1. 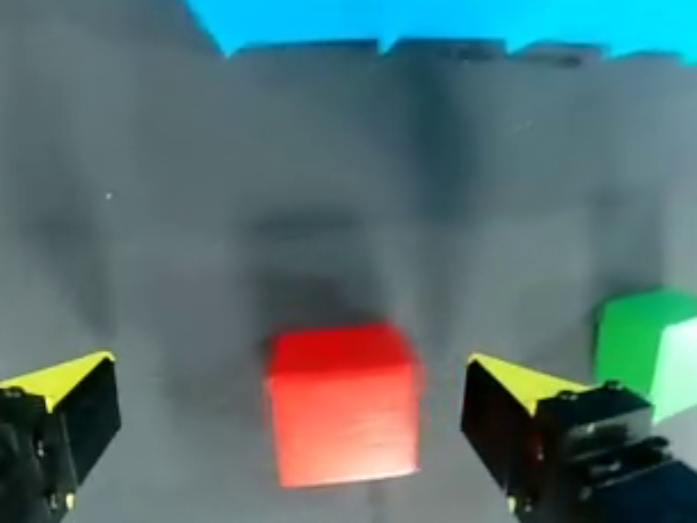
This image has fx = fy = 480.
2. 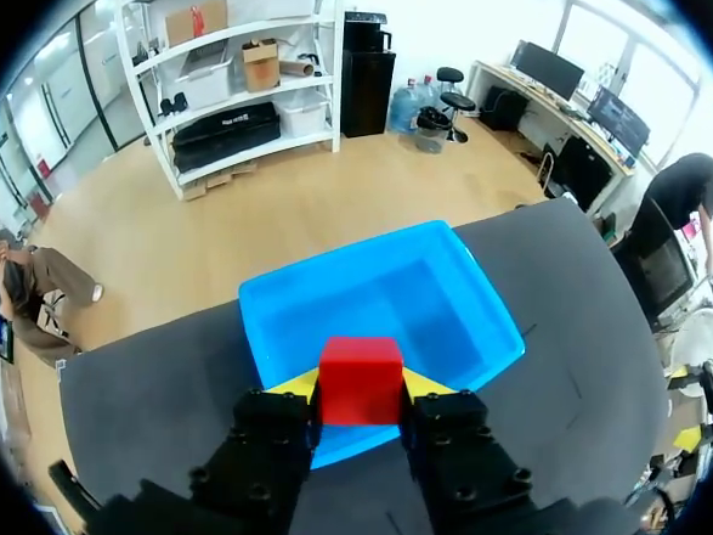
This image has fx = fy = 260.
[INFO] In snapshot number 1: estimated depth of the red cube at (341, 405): 0.095 m
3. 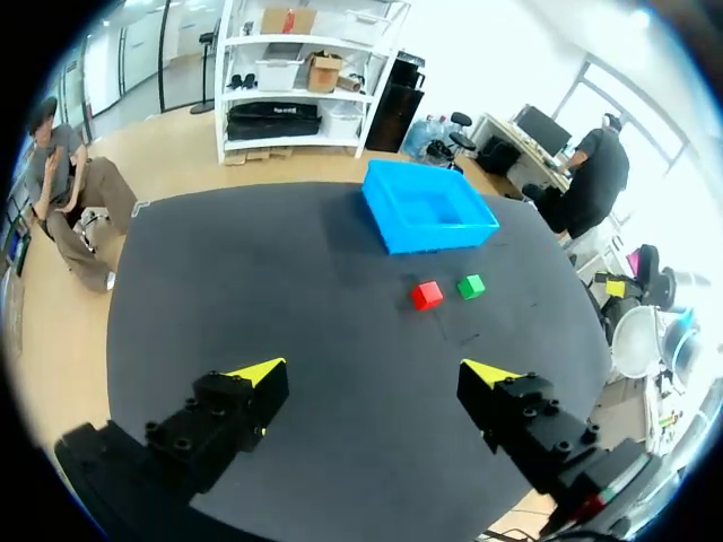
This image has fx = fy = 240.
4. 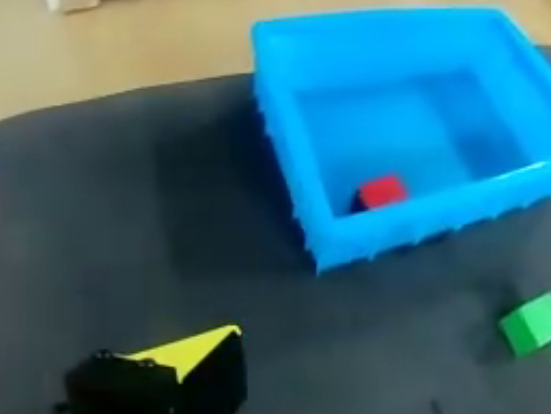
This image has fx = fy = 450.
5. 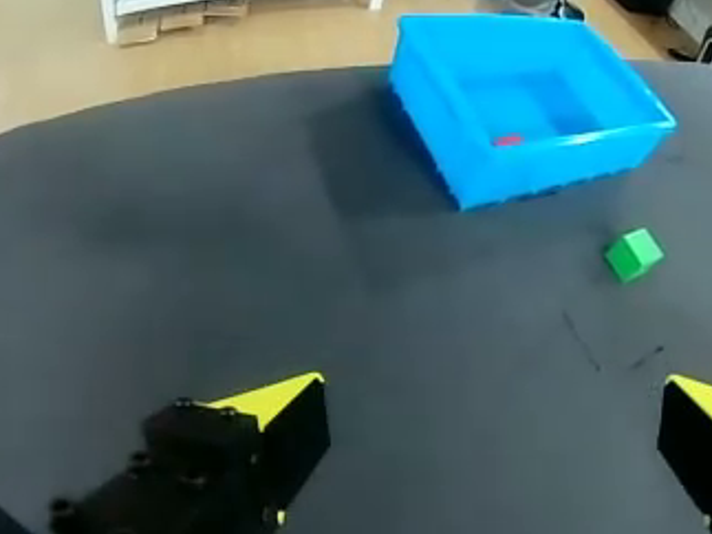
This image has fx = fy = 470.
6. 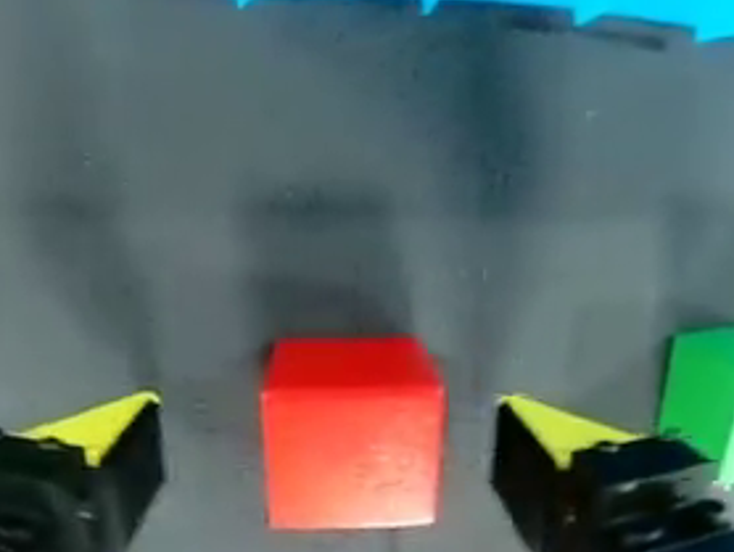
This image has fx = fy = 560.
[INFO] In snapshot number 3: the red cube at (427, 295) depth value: 0.318 m
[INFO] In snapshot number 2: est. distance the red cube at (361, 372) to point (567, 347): 0.361 m
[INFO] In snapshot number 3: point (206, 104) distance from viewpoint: 1.670 m
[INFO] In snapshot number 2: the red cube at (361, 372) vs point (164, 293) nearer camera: the red cube at (361, 372)
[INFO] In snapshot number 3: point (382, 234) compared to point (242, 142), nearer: point (382, 234)
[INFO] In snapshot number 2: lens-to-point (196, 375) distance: 0.230 m
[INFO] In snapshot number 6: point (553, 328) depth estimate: 0.117 m
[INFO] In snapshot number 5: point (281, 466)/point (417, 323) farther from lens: point (417, 323)
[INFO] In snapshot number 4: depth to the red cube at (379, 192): 0.279 m
